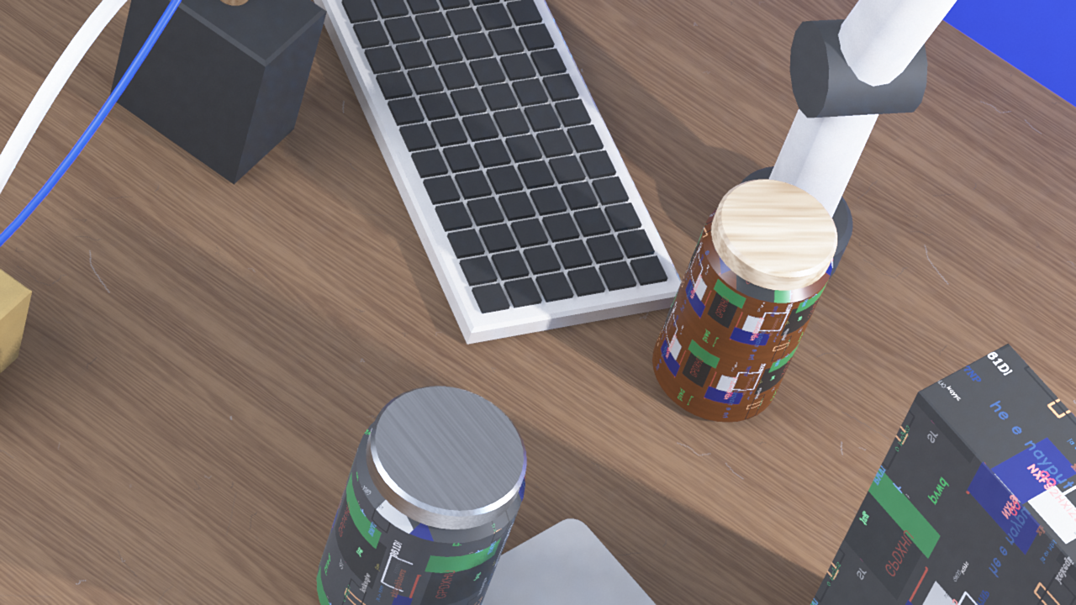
What's the depth to the jar at pixel <745, 301>? Report lengths in m. Answer in JSON.
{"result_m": 2.1}
Please determine how far apart the point at <706, 286> and the point at <317, 249> are. Report lengths in m. Answer in JSON.
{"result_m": 0.2}
Camera distance of the point at <902, 352>? Report lengths in m. Answer in JSON.
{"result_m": 2.2}
Along the viewing direction, how far away is the point at <213, 359>? Report lengths in m. Answer in JSON.
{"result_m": 2.1}
